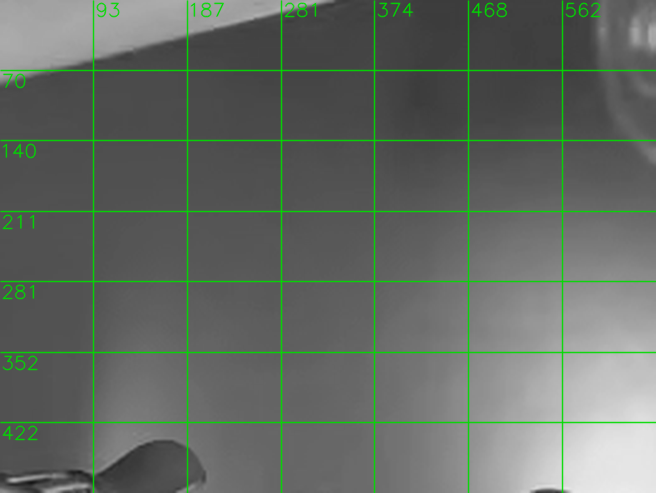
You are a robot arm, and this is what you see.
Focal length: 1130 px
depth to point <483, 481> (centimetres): 43
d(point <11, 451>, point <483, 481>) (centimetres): 17
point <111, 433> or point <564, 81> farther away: point <111, 433>
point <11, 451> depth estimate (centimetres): 37
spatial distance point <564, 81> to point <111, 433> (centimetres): 19
